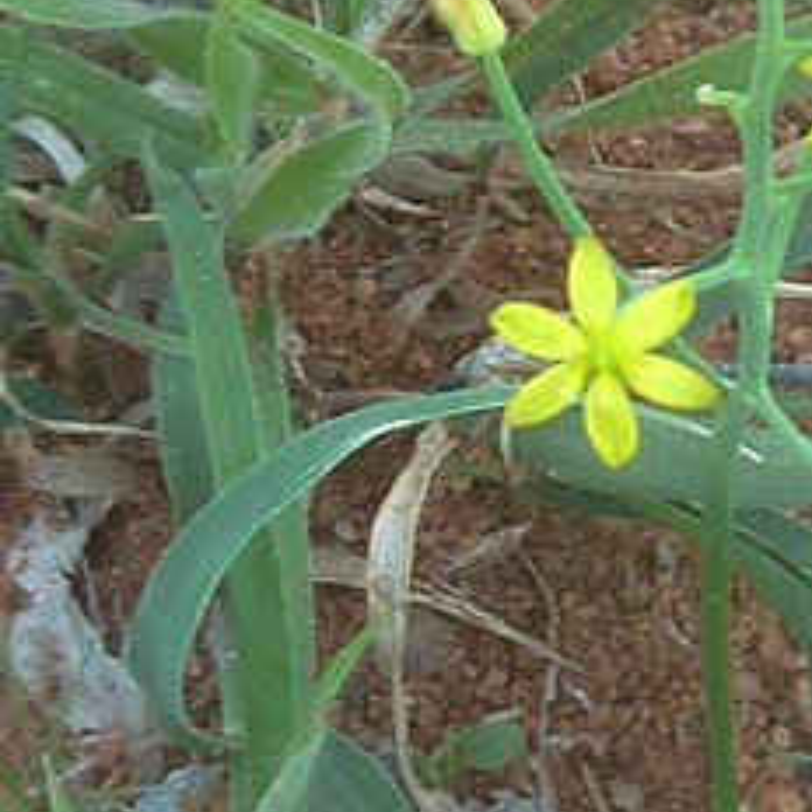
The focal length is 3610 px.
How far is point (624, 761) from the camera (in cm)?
42.7
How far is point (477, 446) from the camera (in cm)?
42.8
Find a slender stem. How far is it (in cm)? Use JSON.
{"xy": [533, 152], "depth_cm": 32.1}
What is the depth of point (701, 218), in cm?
46.1
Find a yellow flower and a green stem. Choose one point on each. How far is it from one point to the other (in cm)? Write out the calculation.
Yellow flower: pixel (603, 355), depth ≈ 31.5 cm
Green stem: pixel (757, 260), depth ≈ 32.1 cm
Difference across the image ≈ 1.6 cm
Depth difference = 32.1 − 31.5 = 0.6 cm
Straight-line distance = √(difference across the image² + depth difference²) = √(1.6² + 0.6²) = 1.7 cm
